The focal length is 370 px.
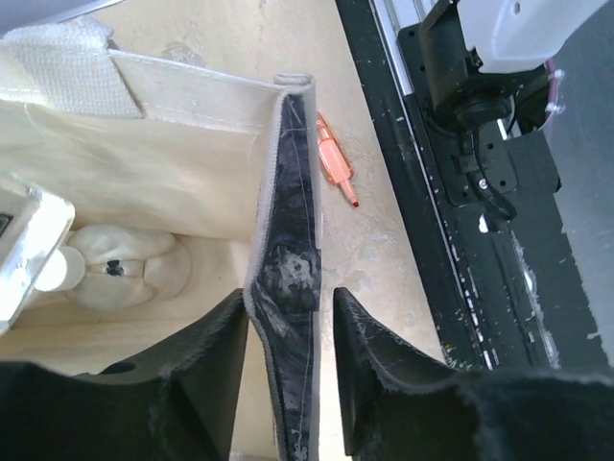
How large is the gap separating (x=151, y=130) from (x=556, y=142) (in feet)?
1.282

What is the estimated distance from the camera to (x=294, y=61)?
0.419 meters

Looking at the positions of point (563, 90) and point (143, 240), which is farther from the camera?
point (563, 90)

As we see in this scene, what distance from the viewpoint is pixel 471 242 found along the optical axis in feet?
1.265

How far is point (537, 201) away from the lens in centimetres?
37.7

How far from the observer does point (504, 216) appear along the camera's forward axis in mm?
377

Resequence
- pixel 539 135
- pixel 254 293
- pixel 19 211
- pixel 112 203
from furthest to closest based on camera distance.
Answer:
pixel 539 135 > pixel 112 203 > pixel 19 211 > pixel 254 293

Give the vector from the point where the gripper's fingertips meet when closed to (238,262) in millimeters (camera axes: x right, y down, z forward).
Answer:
(-72, 7, 258)

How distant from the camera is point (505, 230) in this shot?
0.380 meters

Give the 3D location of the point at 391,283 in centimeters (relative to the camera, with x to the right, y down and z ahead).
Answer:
(8.4, 5.3, 39.3)

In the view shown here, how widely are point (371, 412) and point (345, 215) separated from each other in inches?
13.58

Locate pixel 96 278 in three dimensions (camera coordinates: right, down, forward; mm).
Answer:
(-162, 33, 279)

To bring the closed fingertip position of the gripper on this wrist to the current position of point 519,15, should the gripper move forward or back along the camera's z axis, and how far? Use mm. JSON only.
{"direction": "forward", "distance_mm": 59}

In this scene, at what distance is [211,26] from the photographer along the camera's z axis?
431 millimetres

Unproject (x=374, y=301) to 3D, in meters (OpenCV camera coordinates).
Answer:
(0.066, 0.071, 0.393)

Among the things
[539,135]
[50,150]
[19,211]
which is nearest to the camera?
[19,211]

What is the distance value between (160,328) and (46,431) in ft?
1.286

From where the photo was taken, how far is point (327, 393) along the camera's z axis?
1.281ft

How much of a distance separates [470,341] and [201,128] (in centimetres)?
34.5

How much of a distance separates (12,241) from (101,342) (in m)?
0.226

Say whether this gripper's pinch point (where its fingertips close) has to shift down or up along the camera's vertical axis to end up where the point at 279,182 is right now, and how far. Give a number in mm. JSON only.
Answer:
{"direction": "up", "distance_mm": 41}

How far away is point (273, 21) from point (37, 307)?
1.379 ft

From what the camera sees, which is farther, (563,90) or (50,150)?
(563,90)

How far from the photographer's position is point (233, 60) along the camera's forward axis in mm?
426

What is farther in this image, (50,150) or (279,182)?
(50,150)

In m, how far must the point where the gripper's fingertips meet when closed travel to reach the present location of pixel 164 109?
0.092

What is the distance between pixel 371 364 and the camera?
7.5 cm
